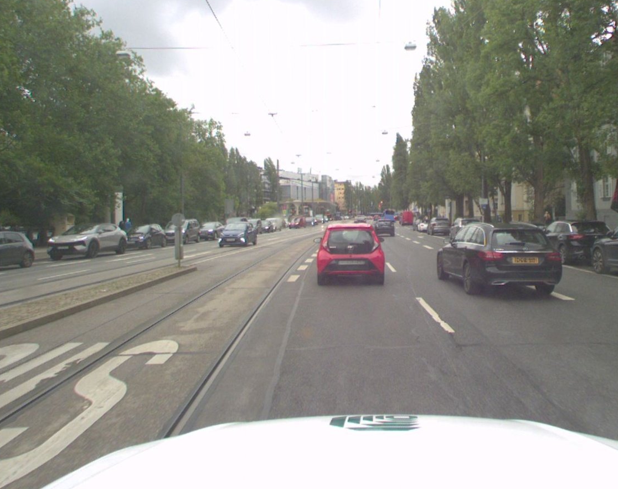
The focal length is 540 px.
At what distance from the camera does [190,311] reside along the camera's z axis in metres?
9.46

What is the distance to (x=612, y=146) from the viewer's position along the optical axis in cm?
1916

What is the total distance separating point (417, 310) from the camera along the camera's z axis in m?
8.97

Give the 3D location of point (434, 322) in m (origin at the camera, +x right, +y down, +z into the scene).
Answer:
(1.88, 1.12, 7.83)

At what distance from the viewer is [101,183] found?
4301 cm

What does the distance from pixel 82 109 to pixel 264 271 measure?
144 feet

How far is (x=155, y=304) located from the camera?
34.8 ft

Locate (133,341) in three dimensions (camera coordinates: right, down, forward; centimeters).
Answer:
(-219, 120, 724)

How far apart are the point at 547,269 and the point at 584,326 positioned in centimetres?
218

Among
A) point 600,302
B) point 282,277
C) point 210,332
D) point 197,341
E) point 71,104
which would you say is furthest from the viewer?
point 71,104

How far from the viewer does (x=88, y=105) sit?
45588 mm

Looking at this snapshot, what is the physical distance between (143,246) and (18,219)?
9417 millimetres

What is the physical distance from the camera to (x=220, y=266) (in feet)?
61.8

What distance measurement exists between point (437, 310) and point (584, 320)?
2332 mm

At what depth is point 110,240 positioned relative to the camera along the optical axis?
28.6 metres

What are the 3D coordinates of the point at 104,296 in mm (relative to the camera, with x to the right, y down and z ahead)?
(-3823, 952, 10837)

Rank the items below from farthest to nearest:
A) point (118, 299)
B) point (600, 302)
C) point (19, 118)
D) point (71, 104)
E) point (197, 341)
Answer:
point (71, 104), point (19, 118), point (118, 299), point (600, 302), point (197, 341)

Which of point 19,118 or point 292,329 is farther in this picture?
point 19,118

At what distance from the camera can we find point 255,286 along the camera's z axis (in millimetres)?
12846

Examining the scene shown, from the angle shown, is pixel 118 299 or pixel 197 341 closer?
pixel 197 341

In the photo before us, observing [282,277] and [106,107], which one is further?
[106,107]

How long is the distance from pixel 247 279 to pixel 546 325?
8429 millimetres

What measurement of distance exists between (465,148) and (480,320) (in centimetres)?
4956
